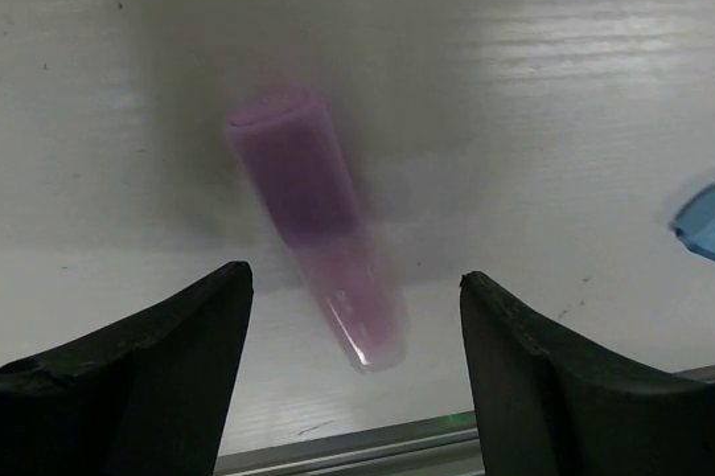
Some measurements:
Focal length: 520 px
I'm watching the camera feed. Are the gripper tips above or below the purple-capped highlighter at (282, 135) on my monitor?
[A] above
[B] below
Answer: B
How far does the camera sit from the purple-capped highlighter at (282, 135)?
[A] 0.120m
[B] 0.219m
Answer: A
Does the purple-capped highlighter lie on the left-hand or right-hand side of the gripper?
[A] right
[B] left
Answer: B
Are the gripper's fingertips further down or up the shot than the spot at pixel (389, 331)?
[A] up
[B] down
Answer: A
